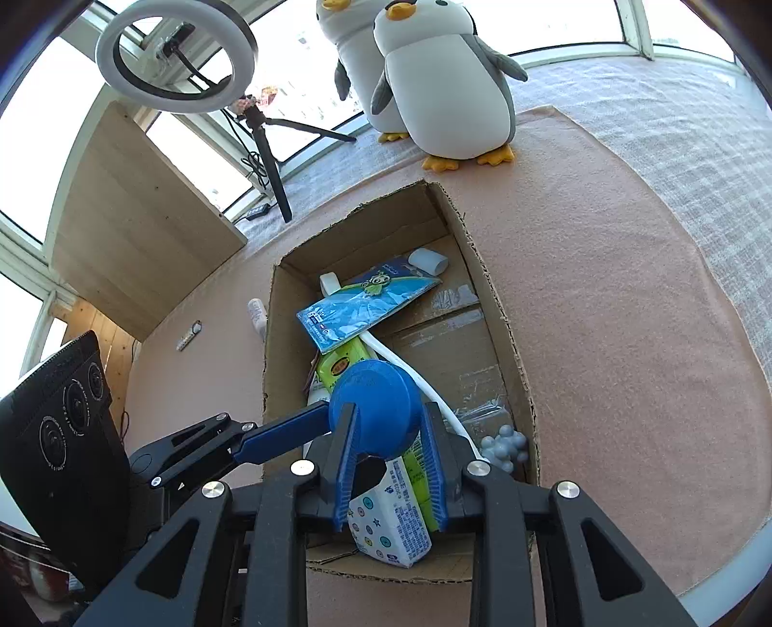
[request] Using top-left origin pixel coordinates, which of the blue disc lid or the blue card packet at pixel x=379, y=293 has the minimum vertical coordinate?
[reply] the blue card packet
[request] Should the photographer's focus distance for the blue disc lid be set farther or nearer compared with that for the blue card packet at pixel x=379, y=293?
[reply] nearer
[request] If someone viewed this photo upside down, would the blue disc lid look lower than the blue card packet at pixel x=379, y=293 to them?
[reply] no
